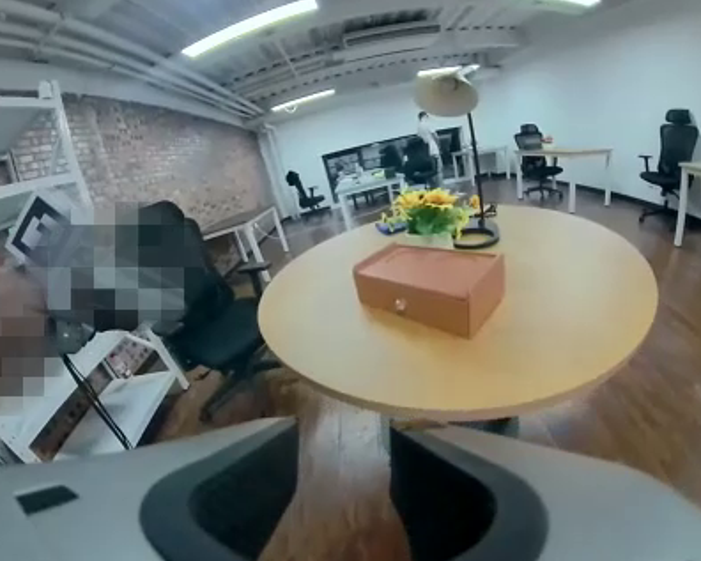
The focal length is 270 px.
1. What's the distance between the point at x=147, y=432 and the point @ x=431, y=285, in feet? Answer in a sentence.
The straight-line distance between the point at x=147, y=432 and the point @ x=431, y=285 is 5.6 feet.
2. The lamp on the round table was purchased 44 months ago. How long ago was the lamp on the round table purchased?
44 months ago.
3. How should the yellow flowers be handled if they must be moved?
Gently, holding the base rather than the petals.
4. How far does the camera sit from the point @ x=431, y=285, in feet? Answer in a sentence.
The photo places the point @ x=431, y=285 at a depth of 1.2 feet.
5. What's the camera depth reading for the point at x=176, y=115, in feet? Answer in a sentence.
From the lens, the point at x=176, y=115 is about 8.7 feet away.
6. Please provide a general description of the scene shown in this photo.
The photo shows an office-like room with a wooden floor, a brick wall on one side and several desks with black chairs. In the foreground is a round table holding yellow flowers, a lamp and a reddish-brown container with a small knob. A person stands in the background, and part of the left side of the image is pixelated.
